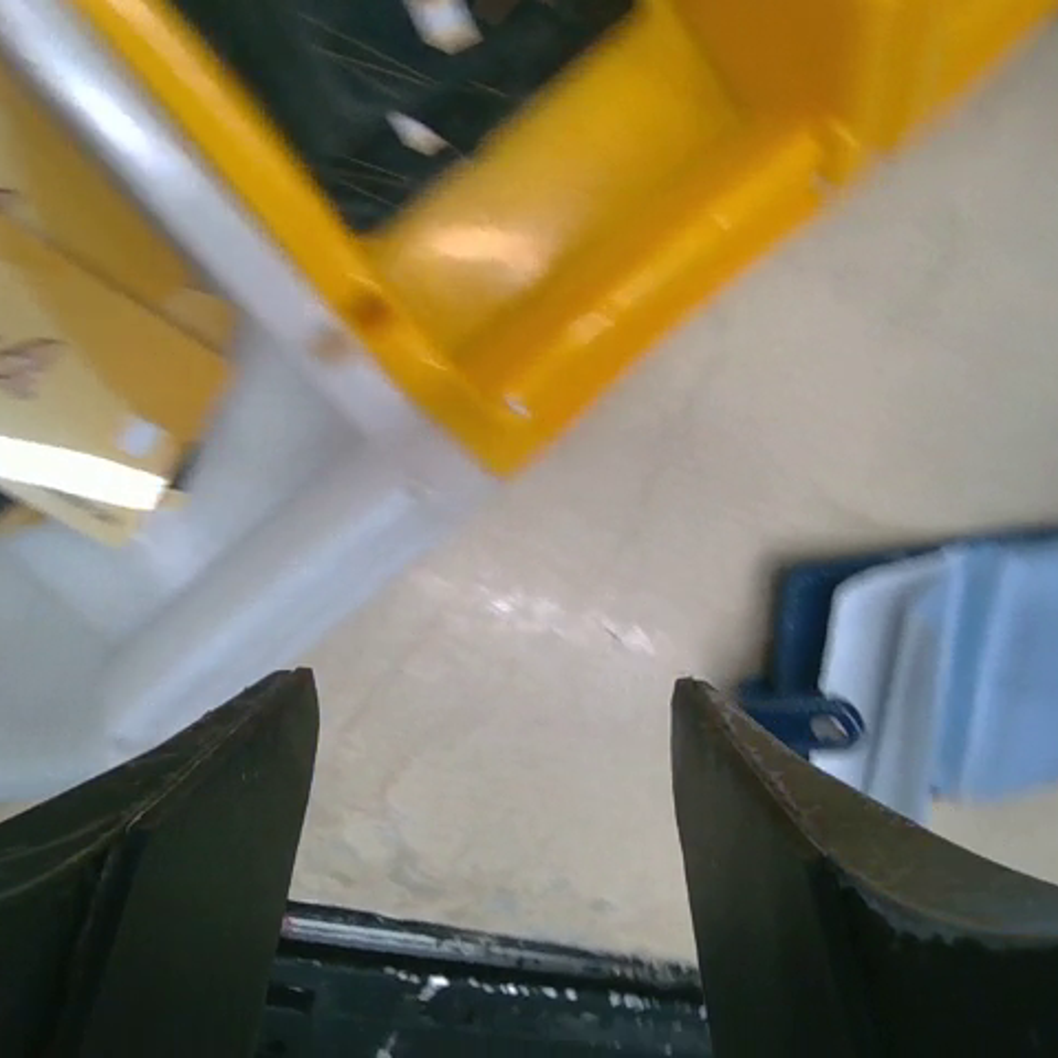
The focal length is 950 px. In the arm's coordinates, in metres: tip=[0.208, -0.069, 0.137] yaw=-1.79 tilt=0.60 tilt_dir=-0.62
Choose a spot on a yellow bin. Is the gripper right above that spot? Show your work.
Yellow bin: at (737, 100)
Spot straight below the gripper: (411, 539)
Gap right in the picture ≈ 0.088 m
Gap up in the picture ≈ 0.104 m
Picture right, in the arm's axes = (cos(yaw), sin(yaw)) = (cos(-1.79), sin(-1.79)) = (-0.217, -0.976)
Picture up, in the arm's axes = (-sin(yaw), cos(yaw)) = (0.976, -0.217)
Move = gap right × picture right + gap up × picture up = 0.088 × (-0.217, -0.976) + 0.104 × (0.976, -0.217) = (0.082, -0.108) m
Goal = tip + move = (0.208, -0.069) + (0.082, -0.108) = (0.290, -0.177) m
Length of the move = √(0.082² + (-0.108)²) = 0.136 m
Lined up (within 0.02 m)? 0.136 ≥ 0.02, so no
